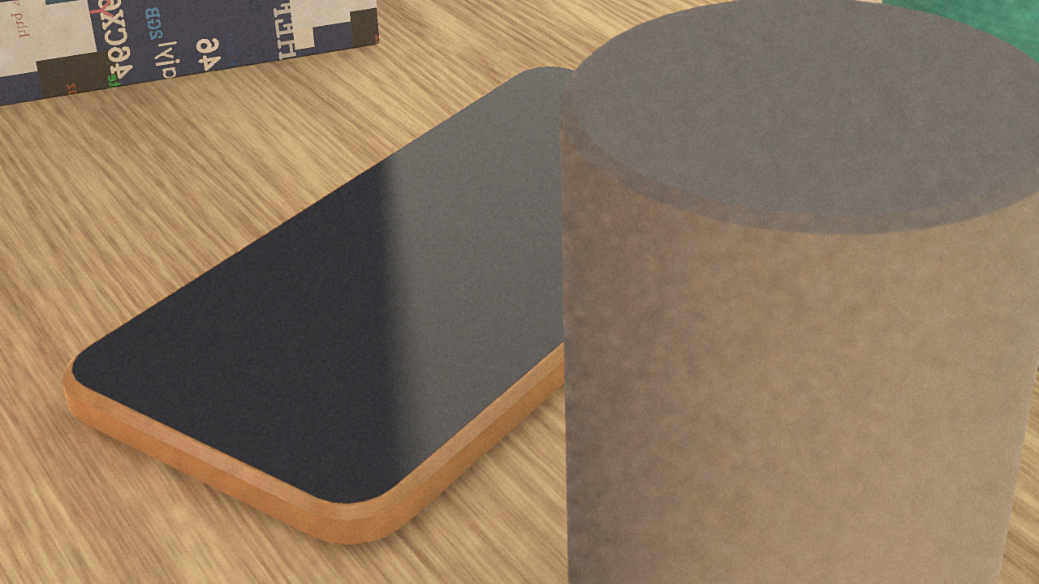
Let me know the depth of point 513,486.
The depth is 0.260 metres.
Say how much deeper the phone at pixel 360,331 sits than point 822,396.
The phone at pixel 360,331 is 0.114 metres farther back.
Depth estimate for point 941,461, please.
I'd say 0.180 metres.
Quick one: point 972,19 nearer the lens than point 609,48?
no
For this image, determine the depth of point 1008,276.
Roughly 0.170 metres from the viewpoint.
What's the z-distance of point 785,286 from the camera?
About 0.165 metres.
